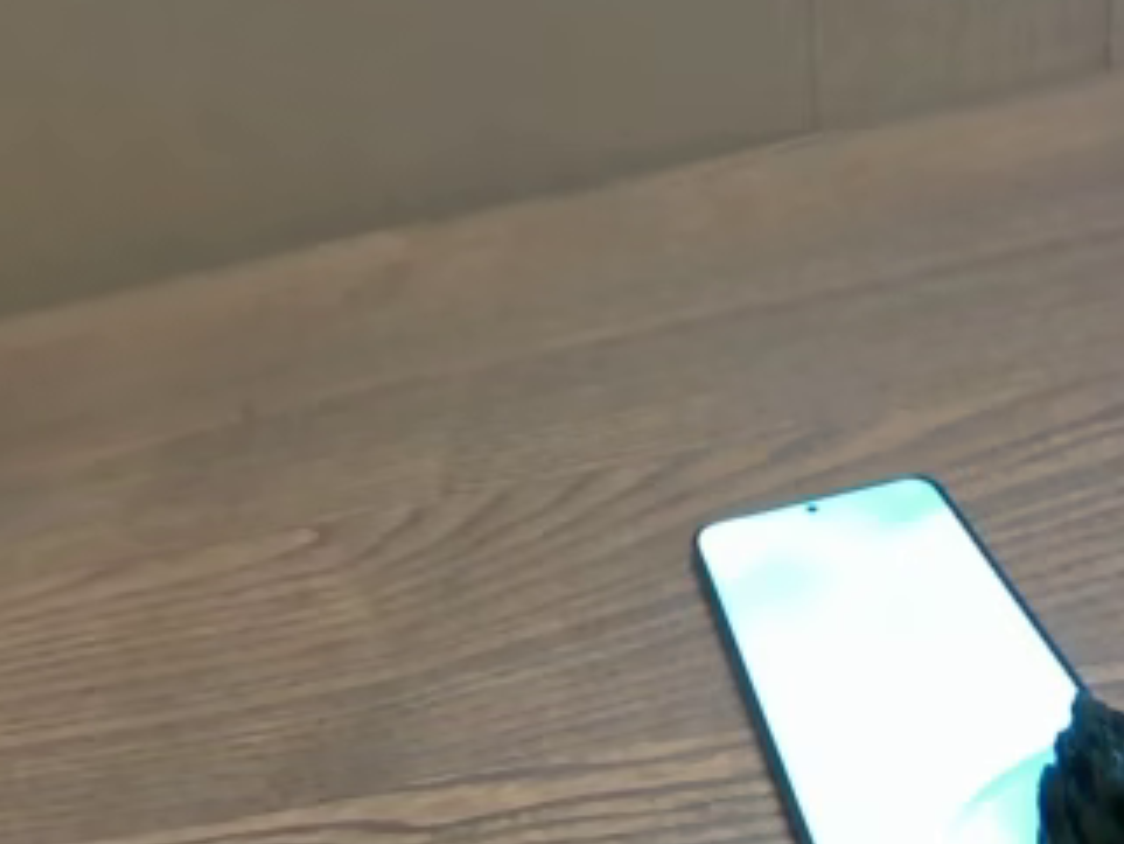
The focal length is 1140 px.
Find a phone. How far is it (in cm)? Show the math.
Location: (908, 681)
Opposite edges: (786, 798), (1073, 695)
Size in the image = √((1073 - 786)² + (798 - 695)²) = 305 px
Real size ≈ 7.3 cm
Depth = focal length × real size / size in the image = 1140 × 7.3 / 305 = 27.3 cm
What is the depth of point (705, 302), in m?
0.48
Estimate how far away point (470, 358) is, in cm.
48.5
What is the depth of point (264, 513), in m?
0.42
